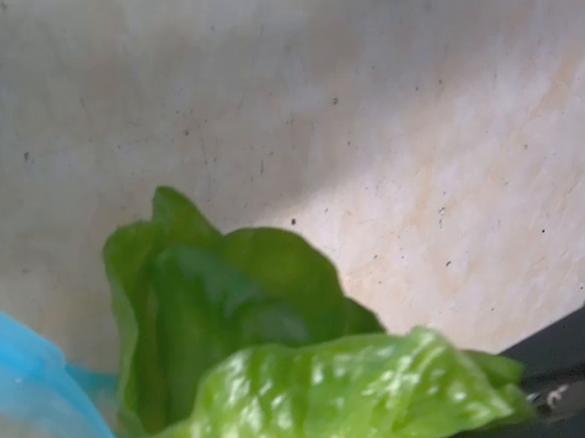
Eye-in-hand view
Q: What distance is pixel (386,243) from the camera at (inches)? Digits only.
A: 10.6
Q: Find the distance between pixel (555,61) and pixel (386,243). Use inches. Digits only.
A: 7.0
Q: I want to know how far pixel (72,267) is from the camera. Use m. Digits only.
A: 0.143
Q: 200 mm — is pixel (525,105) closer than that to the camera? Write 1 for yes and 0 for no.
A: 0
